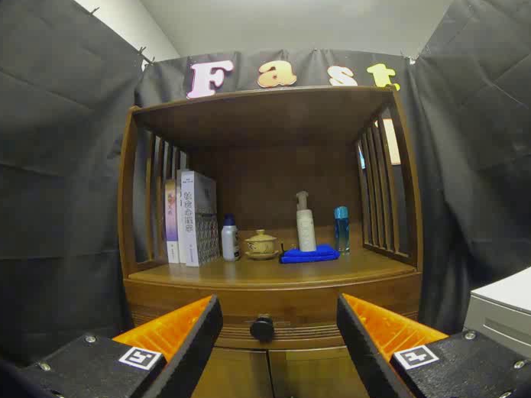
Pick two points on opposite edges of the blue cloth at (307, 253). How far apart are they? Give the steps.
Actual size ≈ 13.2 cm
Edges: (281, 256), (337, 251)
Size in pixels = √((337 − 281)² + (256 − 251)²) = 56 px
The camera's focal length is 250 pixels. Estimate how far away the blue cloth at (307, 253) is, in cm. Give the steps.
Depth = focal length × actual size ÷ size in pixels = 250 × 13.2 ÷ 56 = 58.9 cm
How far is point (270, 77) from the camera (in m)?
1.485
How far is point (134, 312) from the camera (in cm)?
36.7
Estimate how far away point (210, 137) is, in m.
0.646
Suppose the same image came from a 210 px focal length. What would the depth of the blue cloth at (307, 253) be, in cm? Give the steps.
Depth = focal length × actual size ÷ size in pixels = 210 × 13.2 ÷ 56 = 49.5 cm
